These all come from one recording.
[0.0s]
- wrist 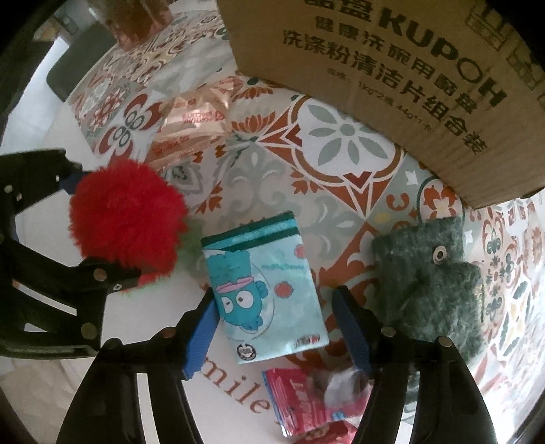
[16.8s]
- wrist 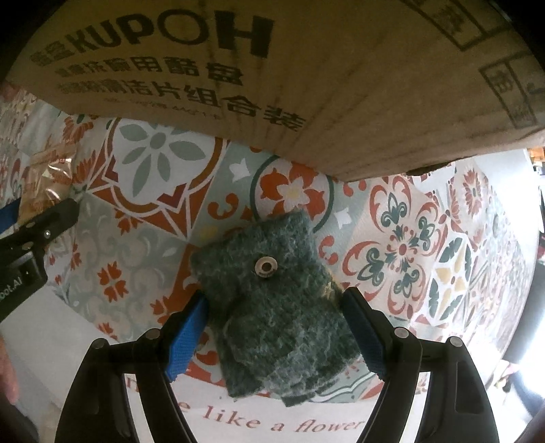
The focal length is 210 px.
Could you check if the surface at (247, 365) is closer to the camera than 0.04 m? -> no
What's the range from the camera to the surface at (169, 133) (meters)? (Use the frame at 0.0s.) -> 0.109 m
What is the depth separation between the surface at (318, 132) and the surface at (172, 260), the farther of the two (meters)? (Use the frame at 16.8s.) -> 0.049 m
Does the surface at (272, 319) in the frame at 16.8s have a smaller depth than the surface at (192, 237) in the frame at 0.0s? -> yes
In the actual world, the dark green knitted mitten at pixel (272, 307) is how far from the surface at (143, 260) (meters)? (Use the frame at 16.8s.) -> 0.084 m
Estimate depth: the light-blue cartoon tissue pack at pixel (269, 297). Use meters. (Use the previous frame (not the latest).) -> 0.097 m
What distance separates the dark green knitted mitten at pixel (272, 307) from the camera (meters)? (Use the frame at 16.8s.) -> 0.095 m
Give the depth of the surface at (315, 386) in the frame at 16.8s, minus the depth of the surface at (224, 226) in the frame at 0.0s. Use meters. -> -0.035 m
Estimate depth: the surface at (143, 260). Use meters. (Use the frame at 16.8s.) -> 0.111 m
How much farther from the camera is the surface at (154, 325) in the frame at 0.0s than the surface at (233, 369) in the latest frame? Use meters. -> 0.032 m
